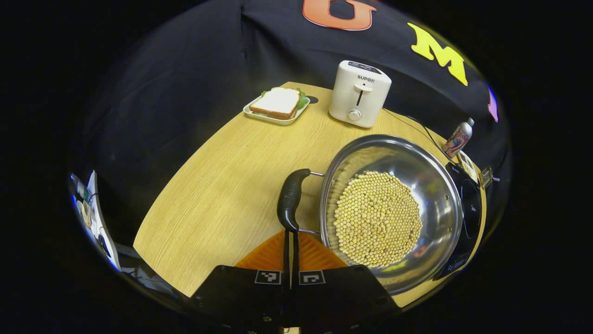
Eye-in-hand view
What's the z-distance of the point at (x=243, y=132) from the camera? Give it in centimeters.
around 29.3 centimeters
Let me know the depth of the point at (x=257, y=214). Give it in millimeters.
around 190 millimeters
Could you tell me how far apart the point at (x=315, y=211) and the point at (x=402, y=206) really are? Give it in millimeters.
around 156 millimeters
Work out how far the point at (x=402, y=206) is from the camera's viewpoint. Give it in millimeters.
around 199 millimeters
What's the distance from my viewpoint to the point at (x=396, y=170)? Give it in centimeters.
around 23.0 centimeters
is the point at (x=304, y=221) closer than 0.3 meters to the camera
yes
